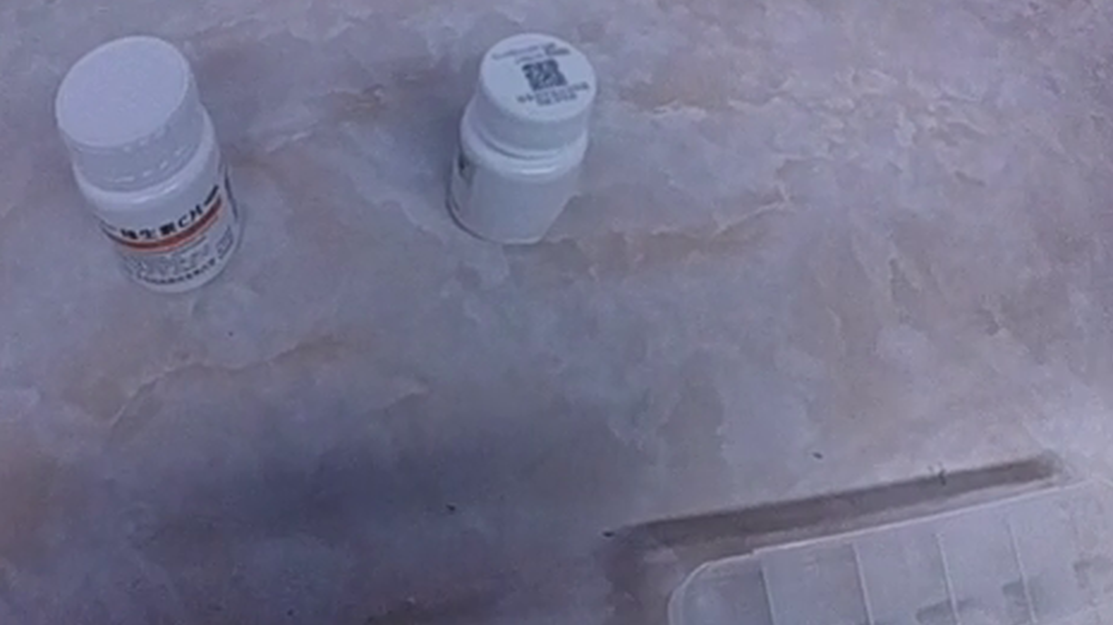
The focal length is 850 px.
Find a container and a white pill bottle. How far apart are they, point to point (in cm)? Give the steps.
Container: pixel (522, 142), depth: about 17.8 cm
White pill bottle: pixel (135, 125), depth: about 14.1 cm
Gap in the image plane: about 7.2 cm
Depth gap = 17.8 - 14.1 = 3.7 cm
Straight-line distance = sqrt(gap in the image plane^2 + depth gap^2) = sqrt(7.2^2 + 3.7^2) = 8.1 cm
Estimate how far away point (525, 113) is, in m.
0.171
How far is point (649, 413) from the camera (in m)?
0.201
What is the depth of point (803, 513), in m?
0.197
